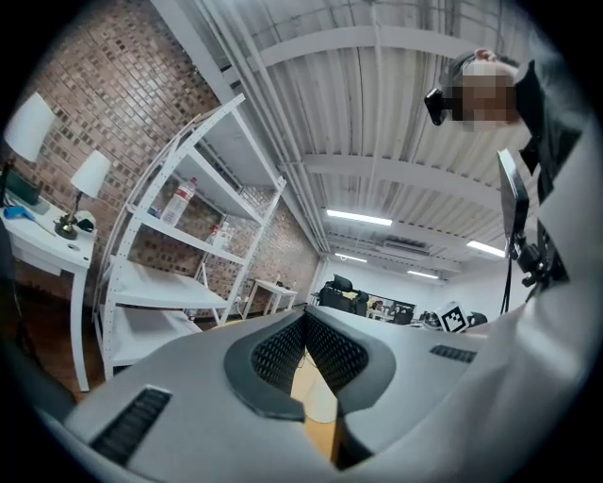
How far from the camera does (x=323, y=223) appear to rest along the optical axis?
4140mm

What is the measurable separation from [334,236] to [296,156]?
323.1cm

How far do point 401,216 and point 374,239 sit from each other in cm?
135.7

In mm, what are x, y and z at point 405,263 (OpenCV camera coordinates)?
(3369, 765, 4058)

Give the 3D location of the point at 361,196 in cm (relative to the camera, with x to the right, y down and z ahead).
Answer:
(114.4, -86.1, 261.6)

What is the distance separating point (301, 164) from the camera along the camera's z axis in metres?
1.854

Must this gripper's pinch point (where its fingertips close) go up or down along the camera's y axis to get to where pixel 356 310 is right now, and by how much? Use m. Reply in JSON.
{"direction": "down", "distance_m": 0.869}

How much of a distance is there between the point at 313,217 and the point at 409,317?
3.463m

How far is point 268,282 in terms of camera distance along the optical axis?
2.711 meters

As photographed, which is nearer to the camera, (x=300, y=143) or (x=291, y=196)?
(x=300, y=143)

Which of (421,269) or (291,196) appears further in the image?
(421,269)

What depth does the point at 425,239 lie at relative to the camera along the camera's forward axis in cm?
262.3

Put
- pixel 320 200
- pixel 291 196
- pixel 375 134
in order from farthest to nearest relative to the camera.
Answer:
pixel 320 200
pixel 291 196
pixel 375 134

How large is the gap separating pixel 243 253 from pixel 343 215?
175.0 cm

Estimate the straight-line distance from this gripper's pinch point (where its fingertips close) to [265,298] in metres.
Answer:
2.944

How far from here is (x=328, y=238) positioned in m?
4.656

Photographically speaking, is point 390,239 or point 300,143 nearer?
point 300,143

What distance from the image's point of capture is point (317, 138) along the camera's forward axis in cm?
179.1

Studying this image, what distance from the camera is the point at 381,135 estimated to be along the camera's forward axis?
142.1 centimetres

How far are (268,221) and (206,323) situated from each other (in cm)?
179.8

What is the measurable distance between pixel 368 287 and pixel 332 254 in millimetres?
1652

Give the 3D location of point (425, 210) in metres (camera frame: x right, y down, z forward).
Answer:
(2.377, -0.576, 2.236)

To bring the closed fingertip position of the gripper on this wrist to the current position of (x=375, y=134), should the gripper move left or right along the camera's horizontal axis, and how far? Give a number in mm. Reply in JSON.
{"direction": "right", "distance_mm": 924}

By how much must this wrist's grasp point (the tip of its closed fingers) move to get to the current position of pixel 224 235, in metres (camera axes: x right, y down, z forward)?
(-0.575, -0.090, 0.843)

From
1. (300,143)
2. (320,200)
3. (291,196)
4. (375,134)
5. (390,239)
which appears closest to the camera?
(375,134)

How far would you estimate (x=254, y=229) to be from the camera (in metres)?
2.067

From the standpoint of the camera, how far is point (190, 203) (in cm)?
112.5
